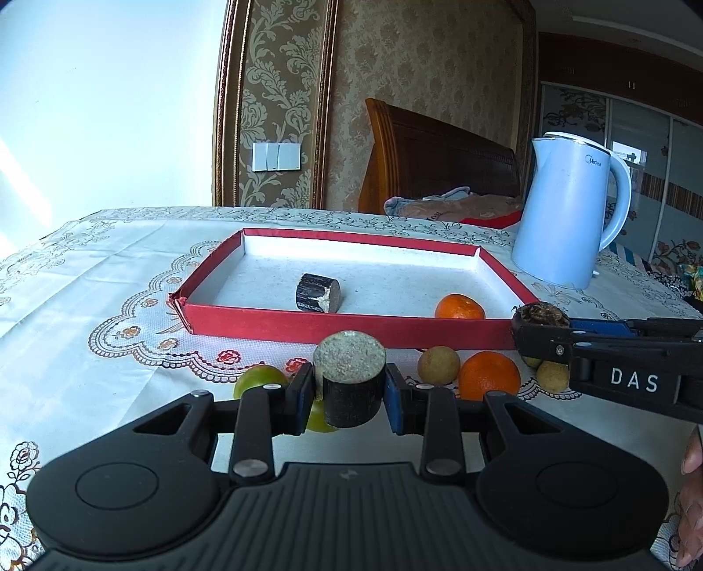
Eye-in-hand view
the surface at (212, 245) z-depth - 442 millimeters
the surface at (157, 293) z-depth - 299 millimeters
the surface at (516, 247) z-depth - 493 millimeters
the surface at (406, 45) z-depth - 1199 millimeters
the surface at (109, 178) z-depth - 690 millimeters
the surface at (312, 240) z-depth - 406 millimeters
